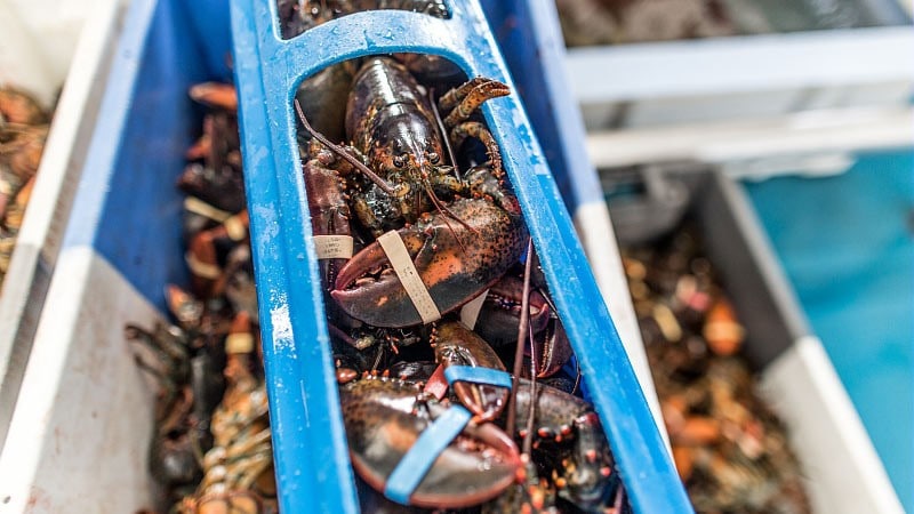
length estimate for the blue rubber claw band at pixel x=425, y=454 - 6 centimeters.
